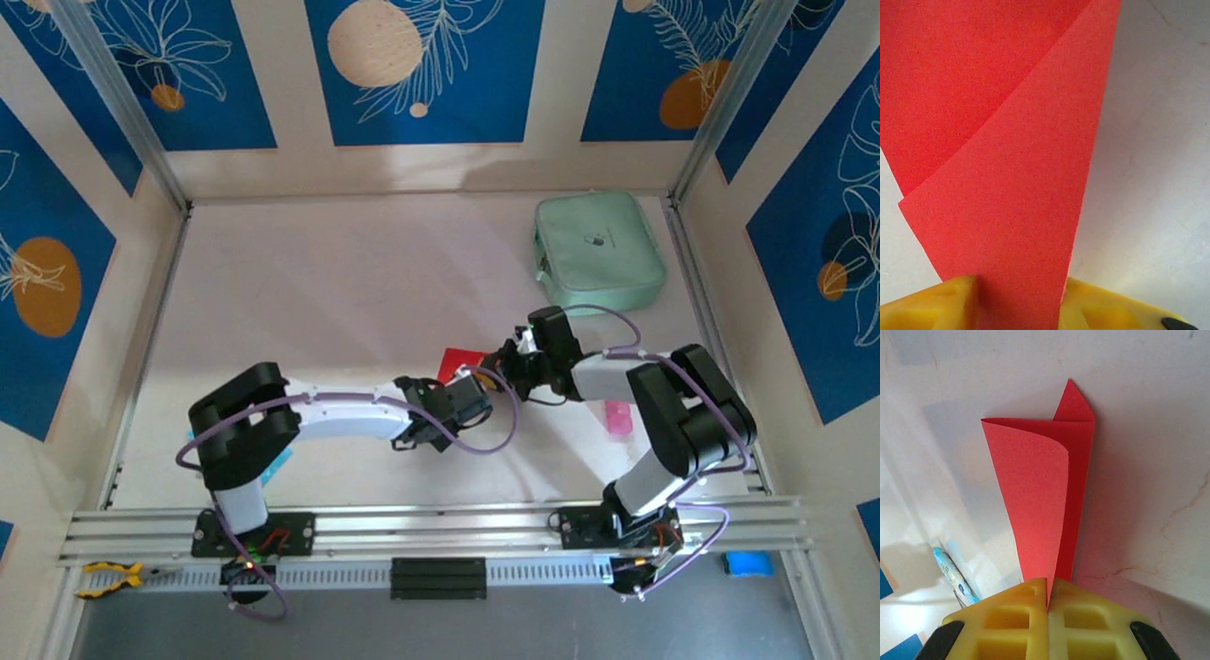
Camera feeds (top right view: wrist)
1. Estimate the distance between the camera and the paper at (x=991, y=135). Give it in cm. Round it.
9
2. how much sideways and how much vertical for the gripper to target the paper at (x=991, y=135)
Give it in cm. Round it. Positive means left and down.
[+1, -4]
